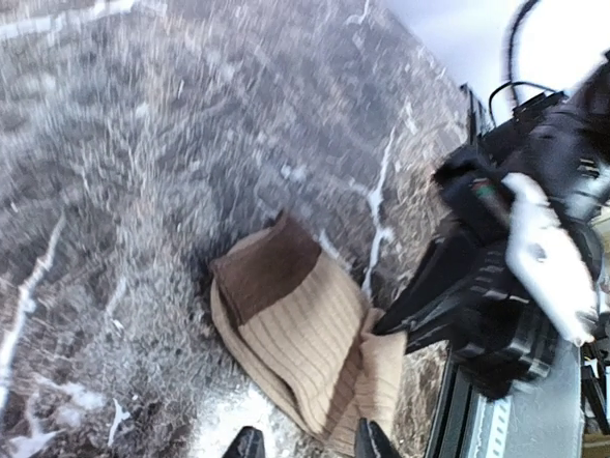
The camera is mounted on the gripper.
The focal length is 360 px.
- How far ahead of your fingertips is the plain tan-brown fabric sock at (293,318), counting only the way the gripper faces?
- I'd say 7.4cm.
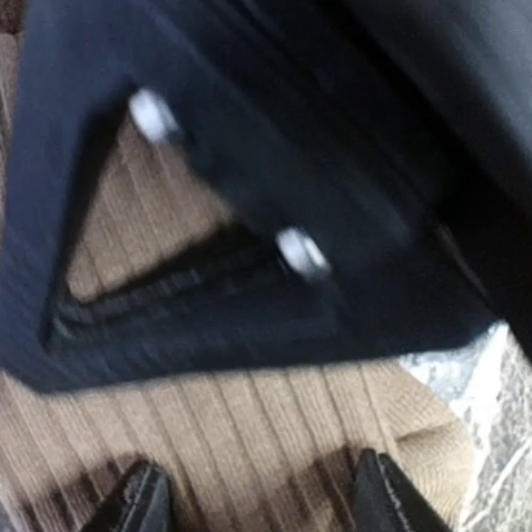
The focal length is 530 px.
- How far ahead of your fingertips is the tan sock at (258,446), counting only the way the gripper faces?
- I'd say 0.8cm.
